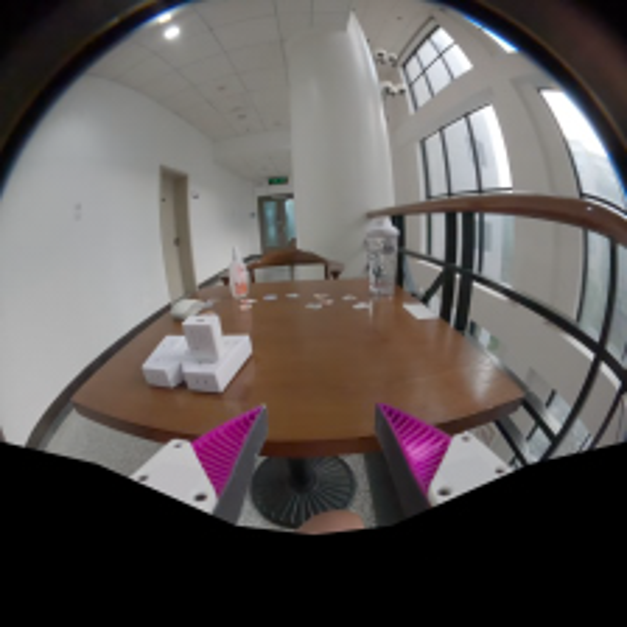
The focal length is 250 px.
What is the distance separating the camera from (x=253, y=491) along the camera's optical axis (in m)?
0.751

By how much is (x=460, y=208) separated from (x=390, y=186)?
142.5 centimetres

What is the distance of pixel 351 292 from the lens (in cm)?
71.4

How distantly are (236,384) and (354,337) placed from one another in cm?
22.4

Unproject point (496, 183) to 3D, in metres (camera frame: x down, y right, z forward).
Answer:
(-2.467, 3.485, 3.110)

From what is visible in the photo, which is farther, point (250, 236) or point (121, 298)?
point (250, 236)

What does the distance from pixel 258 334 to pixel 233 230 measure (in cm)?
597.7

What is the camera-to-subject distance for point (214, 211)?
4512 millimetres

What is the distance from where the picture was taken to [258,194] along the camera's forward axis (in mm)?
6915

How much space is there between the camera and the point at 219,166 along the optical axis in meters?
4.609

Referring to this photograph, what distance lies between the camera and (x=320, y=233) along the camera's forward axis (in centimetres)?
175.5

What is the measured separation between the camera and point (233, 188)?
559.4 centimetres

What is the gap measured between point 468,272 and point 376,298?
0.934 feet

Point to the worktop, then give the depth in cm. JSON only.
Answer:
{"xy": [351, 379], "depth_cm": 31.8}

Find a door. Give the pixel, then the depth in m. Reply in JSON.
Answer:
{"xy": [180, 230], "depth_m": 3.381}

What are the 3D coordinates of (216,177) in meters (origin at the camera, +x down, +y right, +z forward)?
(-2.987, -2.146, 4.510)

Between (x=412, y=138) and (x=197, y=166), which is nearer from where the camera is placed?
(x=197, y=166)

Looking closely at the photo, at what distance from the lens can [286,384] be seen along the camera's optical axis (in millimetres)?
313

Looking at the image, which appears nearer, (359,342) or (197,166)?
(359,342)
